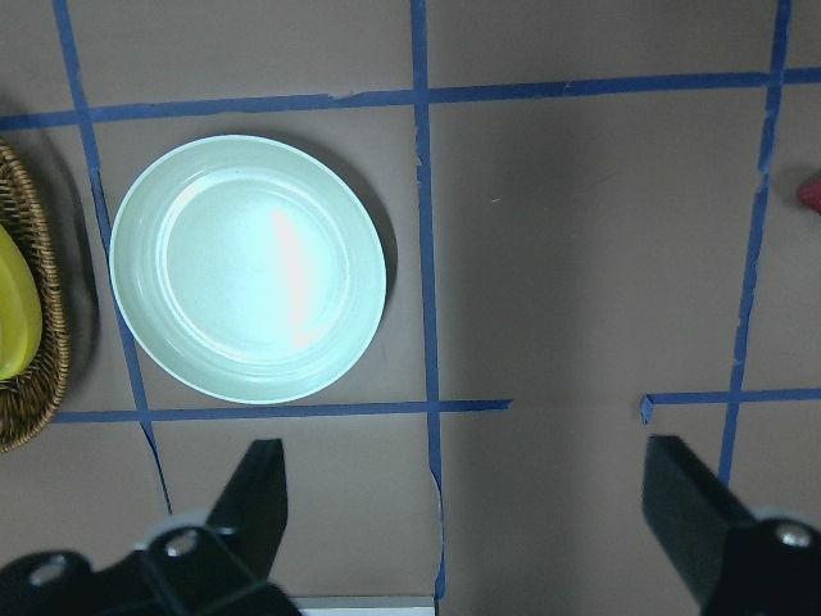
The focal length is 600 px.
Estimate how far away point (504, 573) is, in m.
0.538
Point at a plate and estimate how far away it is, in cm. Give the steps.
Location: (246, 262)
Edges: (147, 169), (347, 369)
Span in the image = √((347 - 147)² + (369 - 169)²) = 283 px
Actual span ≈ 19.7 cm
Depth = focal length · actual span / span in the image = 600 · 19.7 / 283 = 41.8 cm
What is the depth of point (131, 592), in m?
0.095
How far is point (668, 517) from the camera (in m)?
0.131
